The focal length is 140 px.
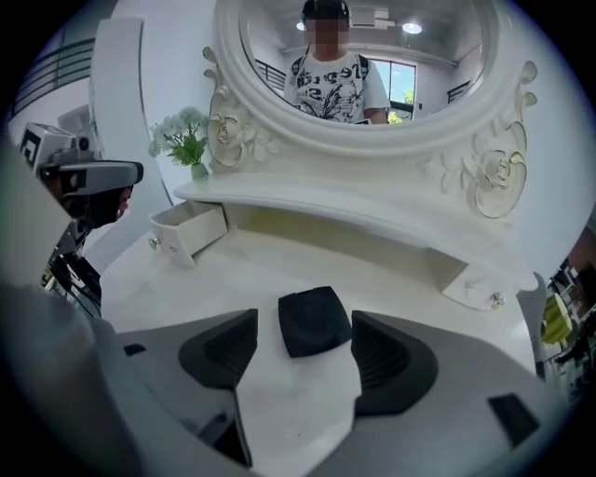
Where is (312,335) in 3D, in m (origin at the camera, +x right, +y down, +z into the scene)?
(0.012, 0.089, 0.118)

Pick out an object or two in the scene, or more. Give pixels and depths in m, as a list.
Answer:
- compact (314, 319): 0.130 m
- open drawer (187, 230): 0.191 m

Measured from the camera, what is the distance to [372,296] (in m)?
0.168

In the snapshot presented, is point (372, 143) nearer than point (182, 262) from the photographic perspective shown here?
Yes

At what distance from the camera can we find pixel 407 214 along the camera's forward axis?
151 mm

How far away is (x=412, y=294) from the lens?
16.3cm

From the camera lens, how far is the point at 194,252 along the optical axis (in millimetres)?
209

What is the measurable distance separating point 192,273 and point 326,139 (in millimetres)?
304

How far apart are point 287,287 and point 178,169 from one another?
2.337ft

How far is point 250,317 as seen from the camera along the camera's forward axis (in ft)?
0.251

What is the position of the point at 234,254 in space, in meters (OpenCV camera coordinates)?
(-0.112, 0.023, 0.229)

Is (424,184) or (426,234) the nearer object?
(426,234)

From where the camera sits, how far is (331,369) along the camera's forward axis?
0.107 meters

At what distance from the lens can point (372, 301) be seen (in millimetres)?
162

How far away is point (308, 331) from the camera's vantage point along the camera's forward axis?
121 millimetres

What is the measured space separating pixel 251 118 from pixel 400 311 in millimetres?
404

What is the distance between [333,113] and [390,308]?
30.8 cm

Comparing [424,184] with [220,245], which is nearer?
[424,184]
